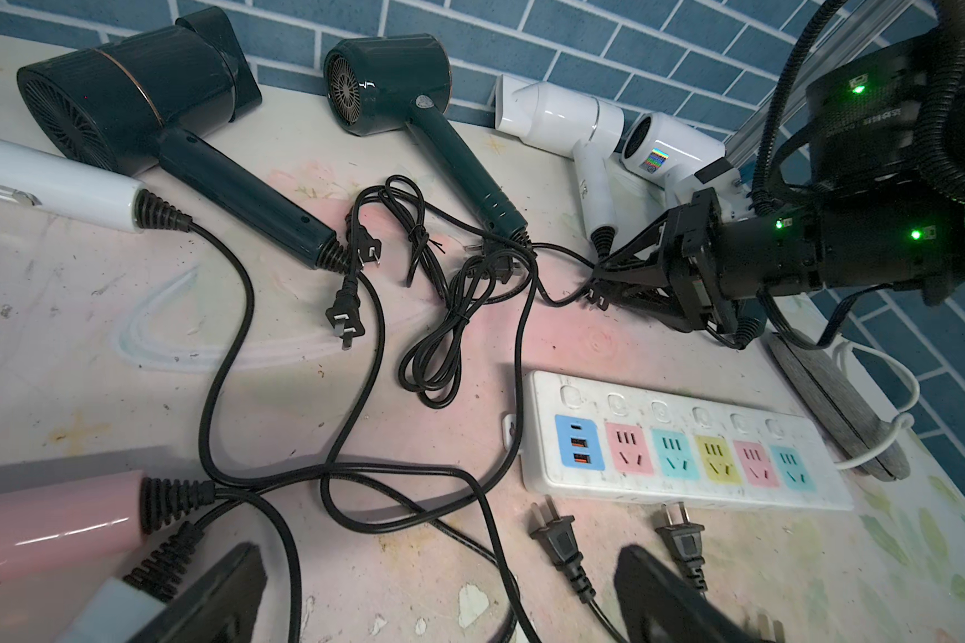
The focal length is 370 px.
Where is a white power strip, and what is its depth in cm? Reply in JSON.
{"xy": [613, 441], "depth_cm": 26.0}
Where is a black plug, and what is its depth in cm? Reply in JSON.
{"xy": [680, 535], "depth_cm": 25.8}
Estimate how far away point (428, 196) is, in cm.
36.2
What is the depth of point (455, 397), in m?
0.271
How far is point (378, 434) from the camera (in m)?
0.240
